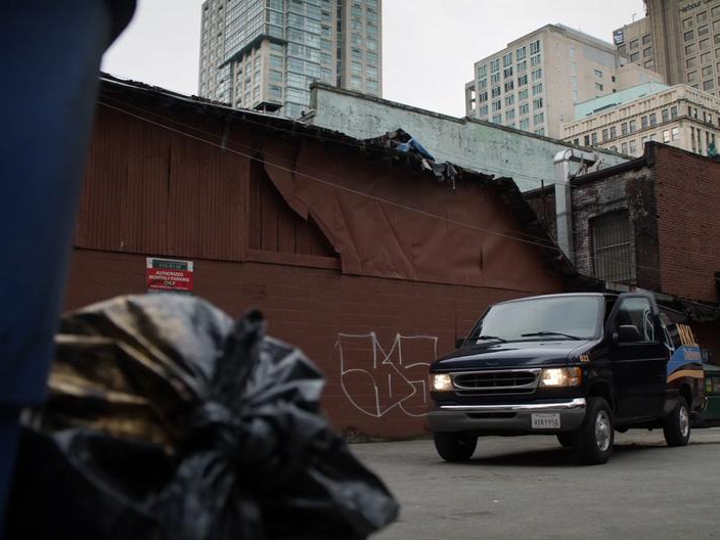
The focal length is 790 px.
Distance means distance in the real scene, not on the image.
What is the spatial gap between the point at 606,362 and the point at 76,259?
7.21m

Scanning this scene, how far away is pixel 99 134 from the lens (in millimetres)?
11723

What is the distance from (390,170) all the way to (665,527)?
10.9 metres

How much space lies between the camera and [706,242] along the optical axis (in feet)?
75.1

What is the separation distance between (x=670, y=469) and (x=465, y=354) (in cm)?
248

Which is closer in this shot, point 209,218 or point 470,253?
point 209,218

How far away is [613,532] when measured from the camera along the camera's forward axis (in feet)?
14.8

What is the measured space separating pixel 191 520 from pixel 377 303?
12574 mm

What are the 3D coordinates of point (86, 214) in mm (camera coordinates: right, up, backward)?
(-3881, 792, -11453)

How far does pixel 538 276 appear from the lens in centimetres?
1711

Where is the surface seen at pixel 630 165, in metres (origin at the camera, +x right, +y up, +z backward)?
(7.75, 3.01, -22.41)

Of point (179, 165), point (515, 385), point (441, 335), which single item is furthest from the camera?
point (441, 335)

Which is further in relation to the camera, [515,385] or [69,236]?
[515,385]

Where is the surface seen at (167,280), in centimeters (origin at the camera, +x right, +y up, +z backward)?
(-286, -16, -1192)

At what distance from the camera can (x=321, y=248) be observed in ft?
45.2

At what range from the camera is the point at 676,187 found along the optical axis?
73.0 feet

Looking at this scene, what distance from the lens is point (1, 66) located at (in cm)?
141

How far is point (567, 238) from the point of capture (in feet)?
79.5

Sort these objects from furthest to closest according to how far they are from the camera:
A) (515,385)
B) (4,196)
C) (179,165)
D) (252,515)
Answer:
(179,165), (515,385), (252,515), (4,196)

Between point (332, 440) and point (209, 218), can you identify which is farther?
point (209, 218)

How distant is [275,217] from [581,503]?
8.63m

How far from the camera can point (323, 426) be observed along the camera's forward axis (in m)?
1.78

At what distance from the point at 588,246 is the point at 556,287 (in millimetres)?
7037
